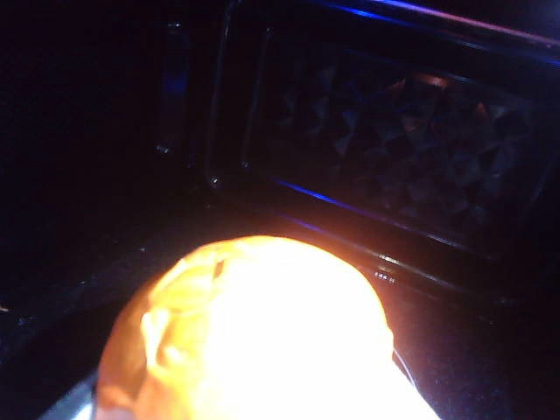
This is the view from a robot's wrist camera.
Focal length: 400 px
Prompt: What's the z-distance of the glowing orange seen at [255, 332] from the camera? A rough figure will do.
Response: 3 in

Prompt: Please compare the surface at [61, 390] and the surface at [289, 345] and say which is nearer to the camera.
Response: The surface at [289, 345]

Prompt: Give the 3D distance separating the surface at [46, 399] and the glowing orange seen at [255, 332]. A rough figure will do.
Response: 6 in

Prompt: Work out whether the surface at [46, 399] or the surface at [257, 347] is the more distant one.
Response: The surface at [46, 399]

